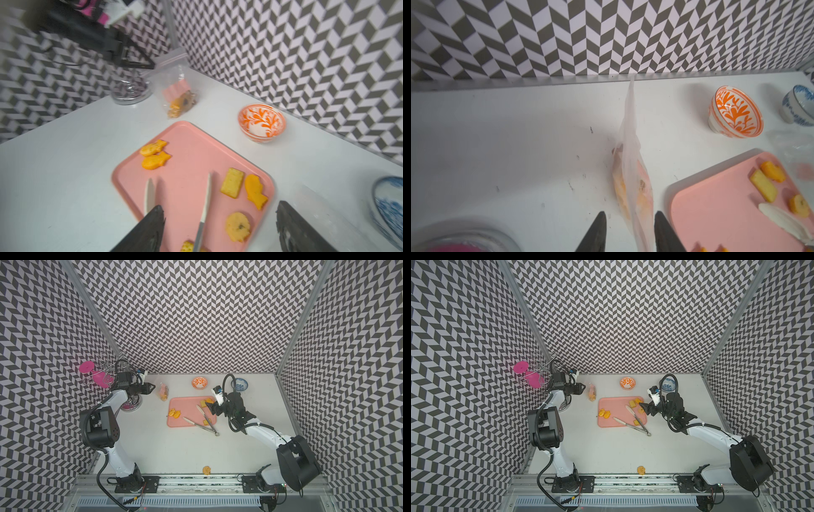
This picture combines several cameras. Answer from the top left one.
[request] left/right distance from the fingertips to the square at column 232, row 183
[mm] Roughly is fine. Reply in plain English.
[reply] With respect to the gripper tips, the lateral displacement of the square at column 232, row 183 is 42 mm to the right.
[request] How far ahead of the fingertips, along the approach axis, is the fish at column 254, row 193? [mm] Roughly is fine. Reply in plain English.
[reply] The fingertips would draw even with the fish at column 254, row 193 after a forward move of 136 mm.
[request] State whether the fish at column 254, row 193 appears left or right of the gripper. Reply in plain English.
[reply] The fish at column 254, row 193 lies to the gripper's right.
